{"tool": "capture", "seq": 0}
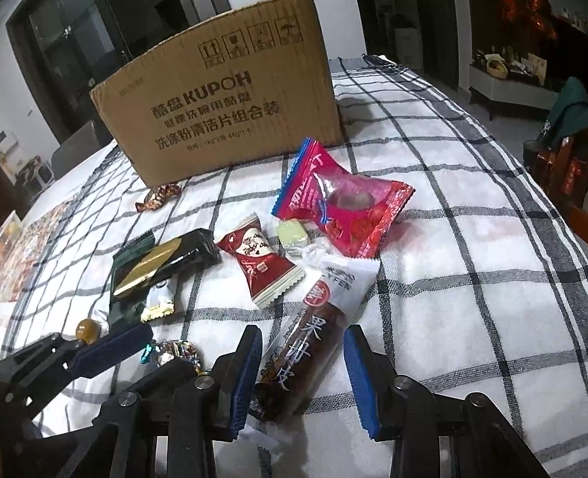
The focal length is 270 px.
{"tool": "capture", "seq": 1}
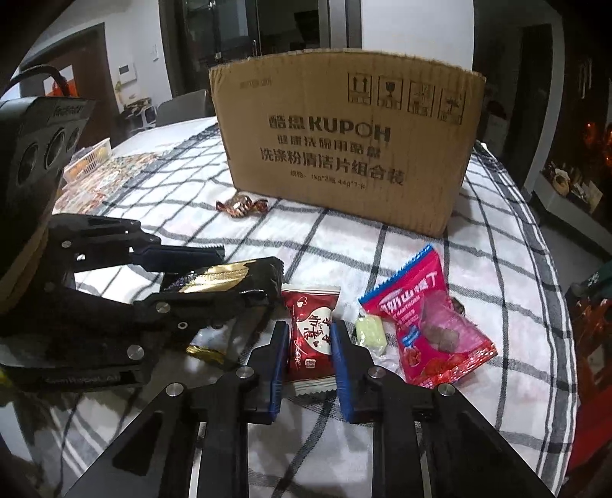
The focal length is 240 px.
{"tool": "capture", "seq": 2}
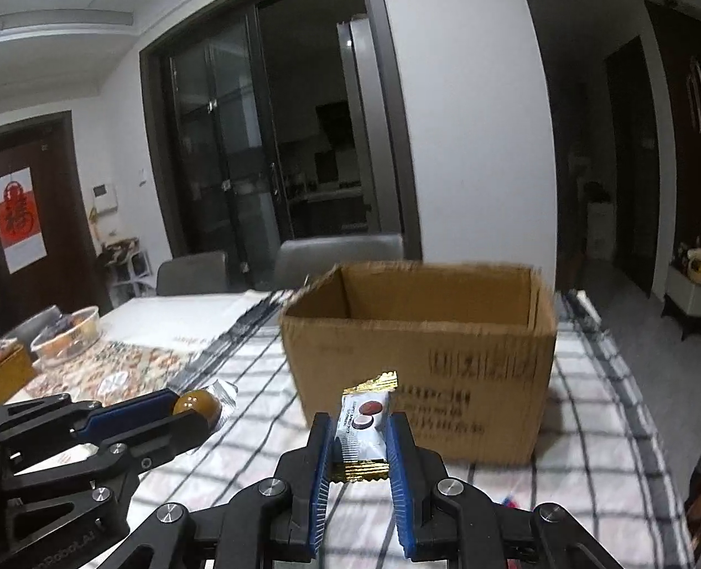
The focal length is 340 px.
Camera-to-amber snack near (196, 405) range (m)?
0.145 m
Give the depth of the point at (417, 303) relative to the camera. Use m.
0.392 m
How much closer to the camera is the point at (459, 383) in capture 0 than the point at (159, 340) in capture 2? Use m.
0.604 m
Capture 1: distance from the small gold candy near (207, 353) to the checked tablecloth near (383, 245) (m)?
0.157 m
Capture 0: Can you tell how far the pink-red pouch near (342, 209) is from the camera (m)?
0.150 m
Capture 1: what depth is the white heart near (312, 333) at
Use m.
0.114 m
